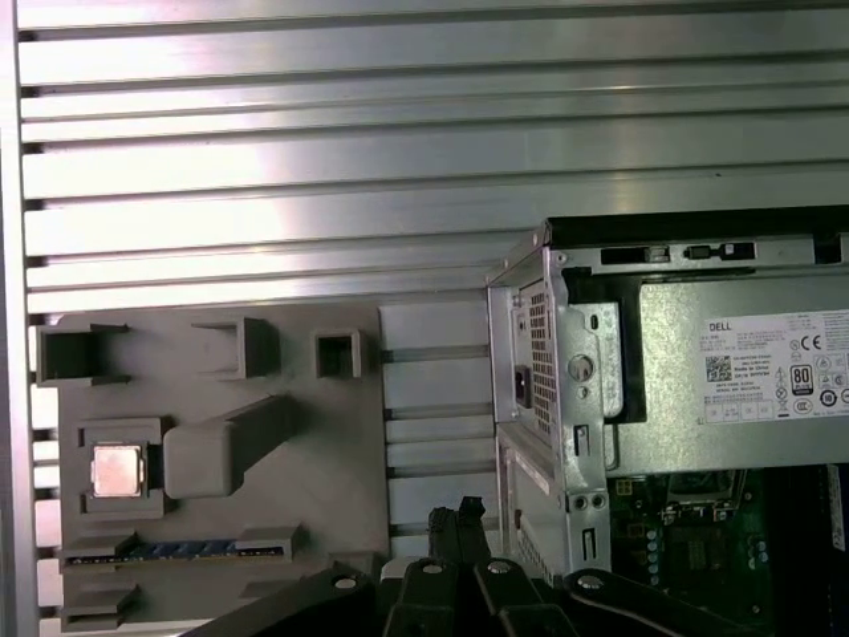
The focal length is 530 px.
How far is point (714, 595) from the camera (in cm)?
34.5
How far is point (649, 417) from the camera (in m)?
0.207
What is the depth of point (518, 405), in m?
0.343
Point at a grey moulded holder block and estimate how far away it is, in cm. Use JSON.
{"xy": [243, 345], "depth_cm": 31.9}
